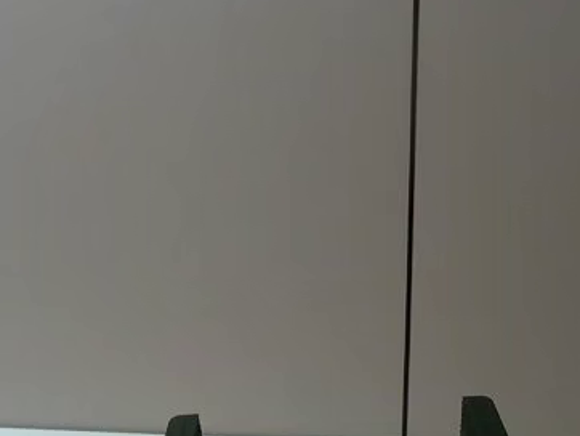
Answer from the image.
| the point at column 284, row 146 distance to camera | 48.5 centimeters |
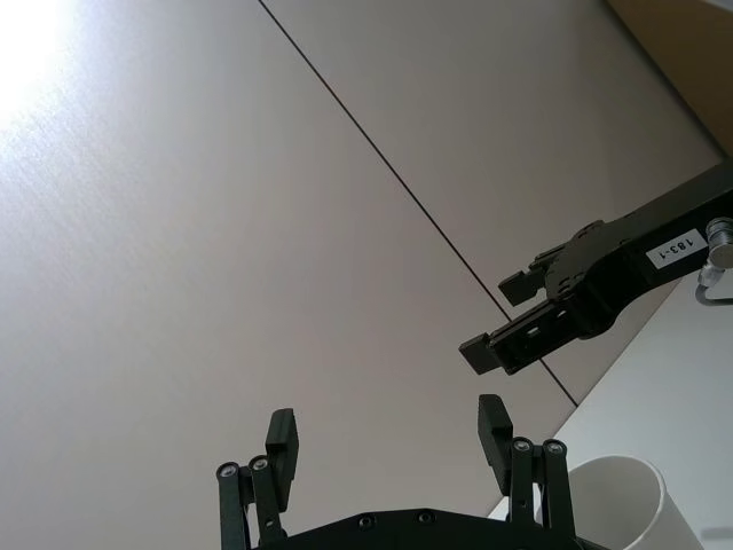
| the point at column 467, row 433 distance to camera | 54.8 centimeters |
